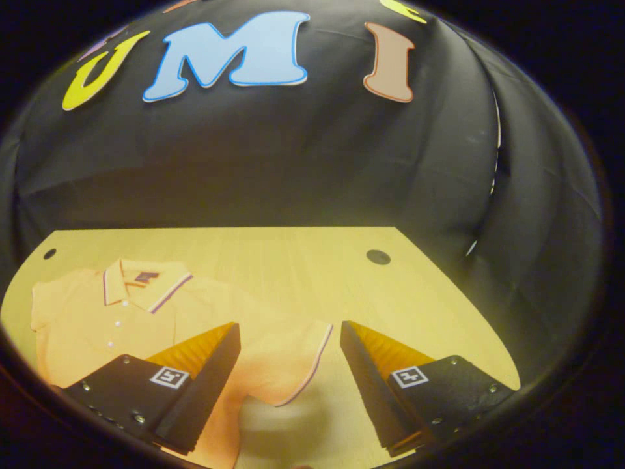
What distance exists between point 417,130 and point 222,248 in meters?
0.557

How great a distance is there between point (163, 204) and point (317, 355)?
457mm

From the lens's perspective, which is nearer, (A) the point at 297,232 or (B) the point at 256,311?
(B) the point at 256,311

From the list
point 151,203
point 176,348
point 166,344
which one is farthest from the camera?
point 151,203

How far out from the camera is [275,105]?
12.91 inches

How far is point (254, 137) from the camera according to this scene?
0.359m

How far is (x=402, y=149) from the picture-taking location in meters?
0.441

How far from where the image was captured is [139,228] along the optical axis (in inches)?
15.33

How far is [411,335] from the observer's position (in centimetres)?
24.3

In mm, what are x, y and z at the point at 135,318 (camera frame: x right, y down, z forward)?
(-240, 132, 184)

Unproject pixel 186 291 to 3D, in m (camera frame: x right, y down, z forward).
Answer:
(-0.186, 0.096, 0.257)

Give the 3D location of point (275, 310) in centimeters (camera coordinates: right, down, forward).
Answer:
(-4.9, 11.9, 26.7)

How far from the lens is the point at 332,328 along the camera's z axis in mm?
251

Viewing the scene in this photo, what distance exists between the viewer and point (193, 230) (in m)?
0.421

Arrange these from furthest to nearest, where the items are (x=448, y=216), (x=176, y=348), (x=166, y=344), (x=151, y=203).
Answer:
1. (x=448, y=216)
2. (x=151, y=203)
3. (x=166, y=344)
4. (x=176, y=348)

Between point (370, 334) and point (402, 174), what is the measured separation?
47.8 centimetres

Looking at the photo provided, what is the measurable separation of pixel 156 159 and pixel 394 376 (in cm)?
51.1

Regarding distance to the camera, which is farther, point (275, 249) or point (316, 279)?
point (275, 249)

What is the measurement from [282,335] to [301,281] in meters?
0.117

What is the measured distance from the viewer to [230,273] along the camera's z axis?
12.61 inches

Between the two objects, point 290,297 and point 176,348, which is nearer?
point 176,348

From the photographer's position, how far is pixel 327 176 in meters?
0.445

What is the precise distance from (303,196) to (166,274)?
0.333 meters
